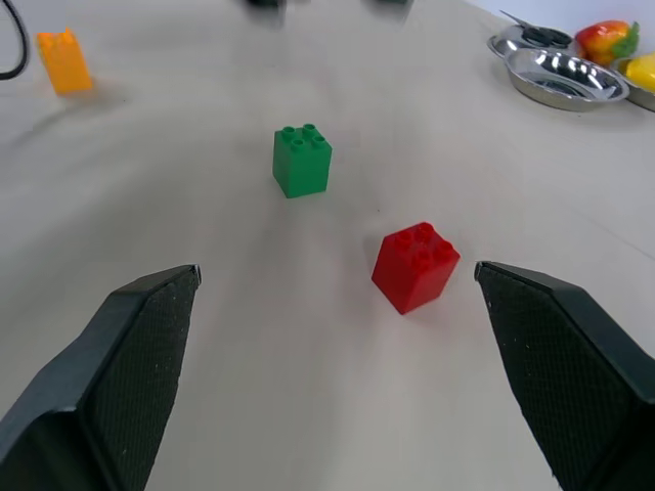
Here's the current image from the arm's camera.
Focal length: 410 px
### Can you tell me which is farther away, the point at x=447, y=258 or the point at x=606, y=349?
The point at x=447, y=258, I'd say.

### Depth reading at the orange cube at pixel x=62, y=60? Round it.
Depth: 32 cm.

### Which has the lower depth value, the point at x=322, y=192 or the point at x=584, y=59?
The point at x=322, y=192, I think.

